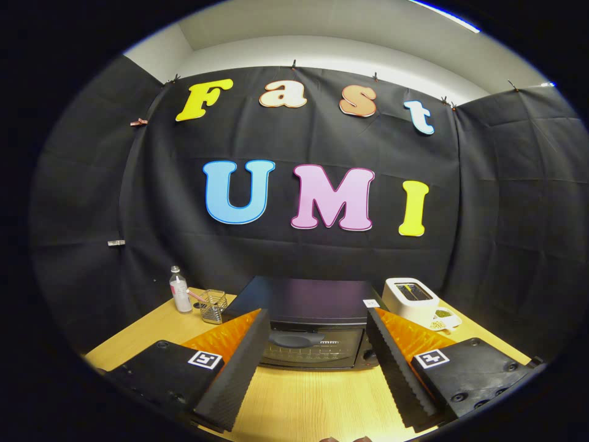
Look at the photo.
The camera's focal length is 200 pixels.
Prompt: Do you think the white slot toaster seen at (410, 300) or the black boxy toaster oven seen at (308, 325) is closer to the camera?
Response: the black boxy toaster oven

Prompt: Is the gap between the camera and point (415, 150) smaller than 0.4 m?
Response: nope

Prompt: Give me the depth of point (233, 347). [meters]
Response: roughly 0.083 m

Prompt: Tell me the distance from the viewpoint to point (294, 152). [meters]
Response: roughly 0.835 m

